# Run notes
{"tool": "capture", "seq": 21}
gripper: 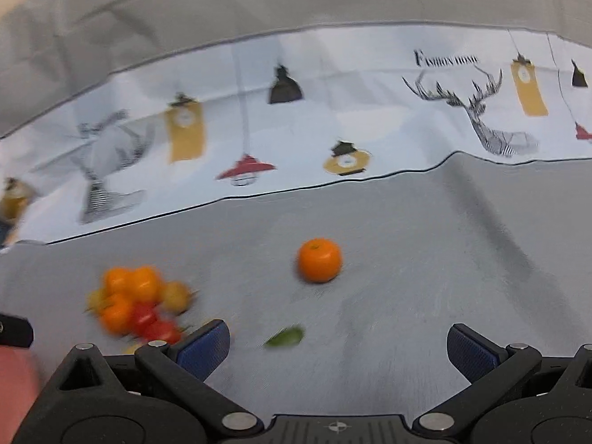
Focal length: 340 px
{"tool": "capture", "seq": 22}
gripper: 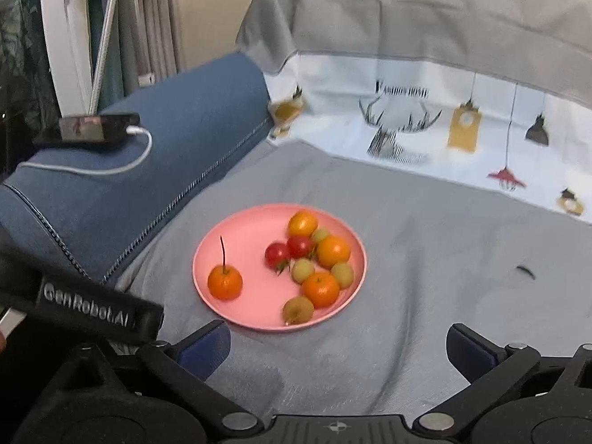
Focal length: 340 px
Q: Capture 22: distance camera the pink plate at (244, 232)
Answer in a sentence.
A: The z-distance from the camera to the pink plate at (244, 232) is 16.7 in.
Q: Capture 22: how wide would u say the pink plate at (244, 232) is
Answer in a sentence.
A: For the pink plate at (244, 232), the width is 7.7 in.
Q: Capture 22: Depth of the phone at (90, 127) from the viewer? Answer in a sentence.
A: The camera depth at the phone at (90, 127) is 12.5 in.
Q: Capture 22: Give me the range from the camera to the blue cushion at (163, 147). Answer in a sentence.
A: From the lens, the blue cushion at (163, 147) is about 15.1 in away.
